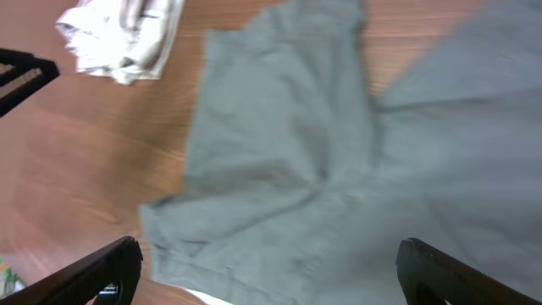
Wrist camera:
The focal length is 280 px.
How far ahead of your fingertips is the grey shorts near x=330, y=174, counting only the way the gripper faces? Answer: 23.8 centimeters
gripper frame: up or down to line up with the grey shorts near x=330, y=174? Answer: Down
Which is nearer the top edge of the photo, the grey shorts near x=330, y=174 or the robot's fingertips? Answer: The grey shorts near x=330, y=174
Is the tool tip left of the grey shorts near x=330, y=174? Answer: Yes
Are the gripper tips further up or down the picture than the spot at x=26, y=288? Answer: Up
